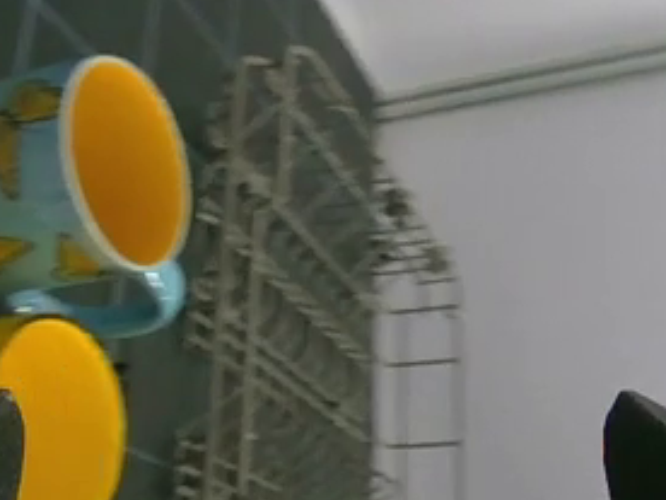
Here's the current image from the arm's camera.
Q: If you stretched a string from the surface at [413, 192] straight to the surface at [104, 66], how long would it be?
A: 0.769 m
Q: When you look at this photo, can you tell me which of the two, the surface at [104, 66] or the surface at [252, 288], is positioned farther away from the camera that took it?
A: the surface at [252, 288]
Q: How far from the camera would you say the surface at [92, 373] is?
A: 0.383 m
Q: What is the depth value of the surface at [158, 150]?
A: 0.403 m
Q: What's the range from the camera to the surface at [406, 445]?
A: 0.970 m
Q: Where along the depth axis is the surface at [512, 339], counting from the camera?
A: 0.991 m
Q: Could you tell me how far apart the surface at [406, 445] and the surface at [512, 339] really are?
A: 0.157 m
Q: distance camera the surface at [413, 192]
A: 1.113 m
